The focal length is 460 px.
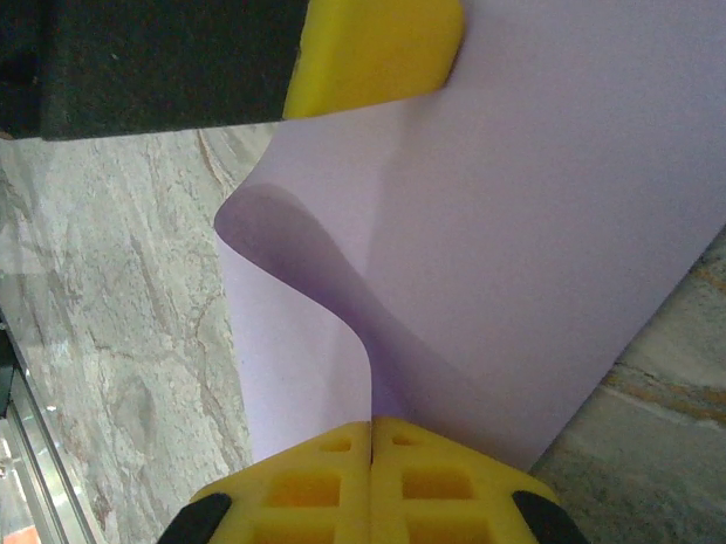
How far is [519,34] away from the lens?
0.270 ft

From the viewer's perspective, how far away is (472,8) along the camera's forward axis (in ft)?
0.288

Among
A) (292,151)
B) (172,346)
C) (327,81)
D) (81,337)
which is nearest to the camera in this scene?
(327,81)

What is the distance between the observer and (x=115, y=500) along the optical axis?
0.197 meters

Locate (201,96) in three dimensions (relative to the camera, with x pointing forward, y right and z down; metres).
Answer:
(0.064, -0.023, -0.025)

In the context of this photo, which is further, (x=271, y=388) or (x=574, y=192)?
(x=271, y=388)

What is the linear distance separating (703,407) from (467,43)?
75 millimetres

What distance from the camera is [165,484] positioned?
168 mm

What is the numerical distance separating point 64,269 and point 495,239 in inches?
8.95

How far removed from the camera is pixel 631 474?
0.237ft

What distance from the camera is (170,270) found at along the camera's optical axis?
0.535 ft

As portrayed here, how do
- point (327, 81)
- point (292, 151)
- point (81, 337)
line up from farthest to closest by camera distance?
point (81, 337)
point (292, 151)
point (327, 81)

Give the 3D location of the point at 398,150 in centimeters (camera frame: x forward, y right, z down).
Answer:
(9.9, 0.8, -2.6)

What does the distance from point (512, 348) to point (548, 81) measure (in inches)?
1.89

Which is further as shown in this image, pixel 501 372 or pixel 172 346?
pixel 172 346

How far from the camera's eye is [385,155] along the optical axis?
0.101m

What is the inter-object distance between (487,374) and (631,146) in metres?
0.046

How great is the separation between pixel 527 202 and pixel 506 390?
0.035 meters

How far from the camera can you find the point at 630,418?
0.072 metres

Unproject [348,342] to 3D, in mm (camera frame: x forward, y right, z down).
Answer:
(109, -3, 17)

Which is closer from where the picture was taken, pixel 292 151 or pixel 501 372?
pixel 501 372

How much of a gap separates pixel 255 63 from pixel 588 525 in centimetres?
9.0

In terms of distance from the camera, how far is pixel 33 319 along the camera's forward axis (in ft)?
0.867
